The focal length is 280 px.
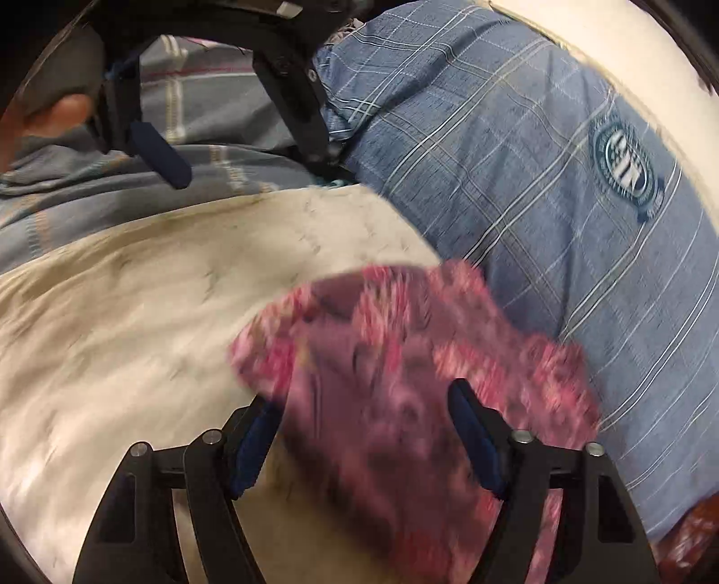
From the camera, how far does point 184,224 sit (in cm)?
14.7

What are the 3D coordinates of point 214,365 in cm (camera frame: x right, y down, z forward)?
(-6.8, 2.6, 11.1)

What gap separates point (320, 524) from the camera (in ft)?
0.295

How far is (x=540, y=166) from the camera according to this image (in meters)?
0.250

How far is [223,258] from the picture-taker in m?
0.150

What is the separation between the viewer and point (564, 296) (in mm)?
261

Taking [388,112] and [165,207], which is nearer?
[165,207]

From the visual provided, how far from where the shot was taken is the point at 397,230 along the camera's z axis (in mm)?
302

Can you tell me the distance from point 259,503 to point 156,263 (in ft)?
0.435

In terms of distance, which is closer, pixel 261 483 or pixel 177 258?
pixel 261 483

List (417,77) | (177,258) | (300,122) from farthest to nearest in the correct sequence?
(417,77) > (177,258) > (300,122)

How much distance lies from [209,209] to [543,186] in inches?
13.50

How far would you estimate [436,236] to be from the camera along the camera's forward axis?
0.314m

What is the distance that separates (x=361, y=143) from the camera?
12.95 inches

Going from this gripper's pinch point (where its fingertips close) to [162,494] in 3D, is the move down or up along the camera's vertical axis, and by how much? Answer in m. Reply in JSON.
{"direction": "down", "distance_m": 0.020}

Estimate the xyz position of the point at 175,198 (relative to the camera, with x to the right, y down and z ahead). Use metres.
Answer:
(-0.140, -0.081, 0.157)

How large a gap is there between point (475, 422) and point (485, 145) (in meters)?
0.323

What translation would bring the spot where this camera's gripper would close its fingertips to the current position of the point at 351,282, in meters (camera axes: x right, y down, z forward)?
(-0.008, -0.052, 0.030)

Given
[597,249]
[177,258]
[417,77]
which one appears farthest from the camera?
[417,77]

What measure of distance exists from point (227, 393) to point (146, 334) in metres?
0.049

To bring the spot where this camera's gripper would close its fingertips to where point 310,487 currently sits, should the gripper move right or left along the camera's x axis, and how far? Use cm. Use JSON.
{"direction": "left", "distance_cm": 2.4}

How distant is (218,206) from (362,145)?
0.780 ft

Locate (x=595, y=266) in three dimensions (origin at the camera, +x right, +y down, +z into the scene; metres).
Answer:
(0.275, -0.050, 0.241)

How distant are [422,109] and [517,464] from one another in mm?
390

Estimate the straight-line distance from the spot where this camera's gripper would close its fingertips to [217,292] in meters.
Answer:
0.092

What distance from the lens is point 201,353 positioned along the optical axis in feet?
0.363

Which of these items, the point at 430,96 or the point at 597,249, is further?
the point at 430,96
